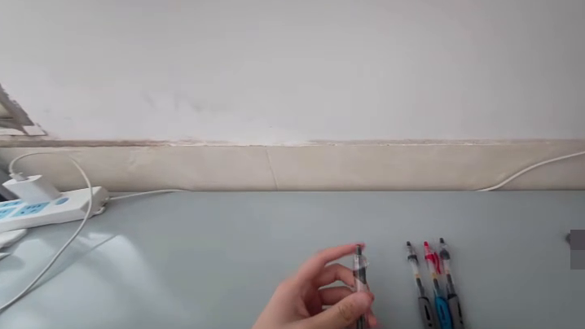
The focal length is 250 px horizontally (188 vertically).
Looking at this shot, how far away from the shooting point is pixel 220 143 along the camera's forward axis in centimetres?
47.5

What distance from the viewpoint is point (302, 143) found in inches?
17.14

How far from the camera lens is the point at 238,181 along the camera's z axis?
52.0 centimetres

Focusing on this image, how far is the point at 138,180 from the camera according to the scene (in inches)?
22.31

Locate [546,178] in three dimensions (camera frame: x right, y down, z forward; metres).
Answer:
(0.455, 0.036, 0.370)

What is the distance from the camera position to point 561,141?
32.5cm

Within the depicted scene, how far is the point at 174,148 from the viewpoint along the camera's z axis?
1.633 ft

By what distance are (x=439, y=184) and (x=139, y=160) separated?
0.546m

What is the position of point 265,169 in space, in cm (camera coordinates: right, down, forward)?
(-4.2, 0.9, 49.0)

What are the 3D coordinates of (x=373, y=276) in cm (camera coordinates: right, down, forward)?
(10.0, 17.8, 31.0)

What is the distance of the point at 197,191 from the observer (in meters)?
0.556

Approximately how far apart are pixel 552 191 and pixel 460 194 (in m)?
0.175

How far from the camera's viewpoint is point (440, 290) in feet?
0.878

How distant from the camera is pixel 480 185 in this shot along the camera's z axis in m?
0.406
